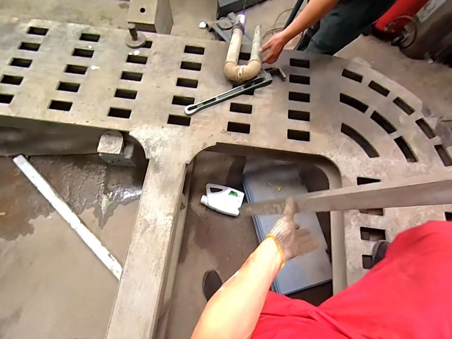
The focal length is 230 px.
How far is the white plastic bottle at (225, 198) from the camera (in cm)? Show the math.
Opposite edges: (200, 199), (239, 212)
Physical span ~ 26.1 cm
Span in the image = sqrt((239 - 200)**2 + (212 - 199)**2) = 41 px
Depth = focal length * physical span / span in the image = 230 * 26.1 / 41 = 146.4 cm
